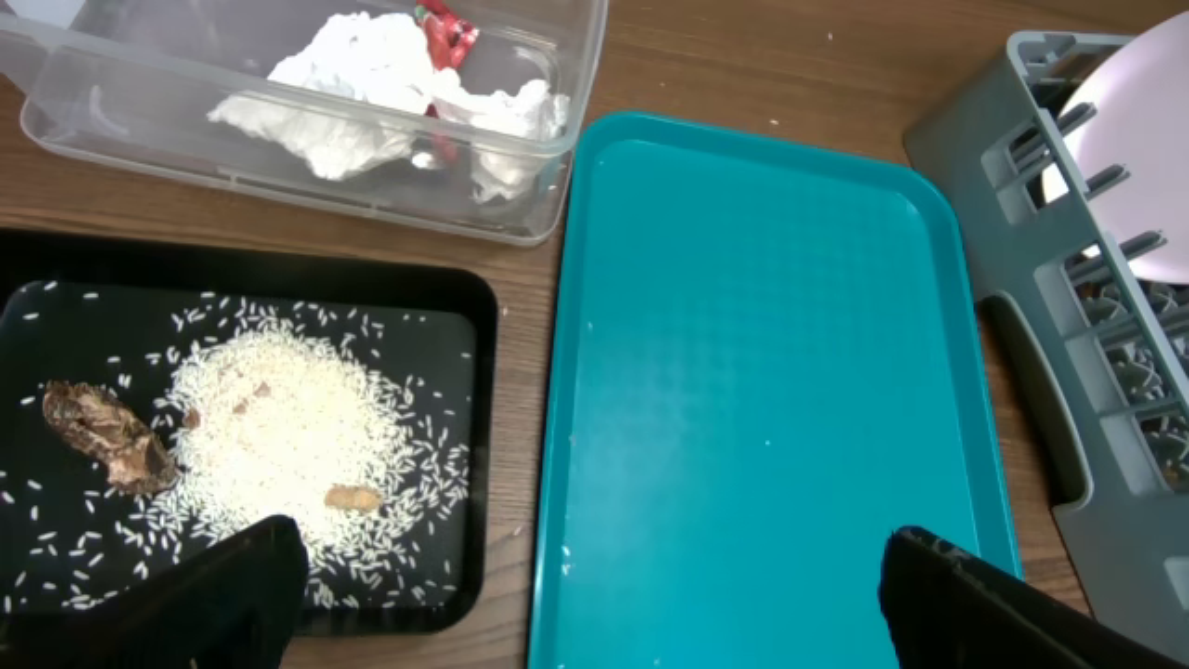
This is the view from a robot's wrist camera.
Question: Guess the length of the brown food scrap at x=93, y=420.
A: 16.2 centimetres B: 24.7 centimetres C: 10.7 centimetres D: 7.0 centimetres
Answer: D

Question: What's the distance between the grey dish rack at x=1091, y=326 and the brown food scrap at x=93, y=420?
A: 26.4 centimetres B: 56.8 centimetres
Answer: B

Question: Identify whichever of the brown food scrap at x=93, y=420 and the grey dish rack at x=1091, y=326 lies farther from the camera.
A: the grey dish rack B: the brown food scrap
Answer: A

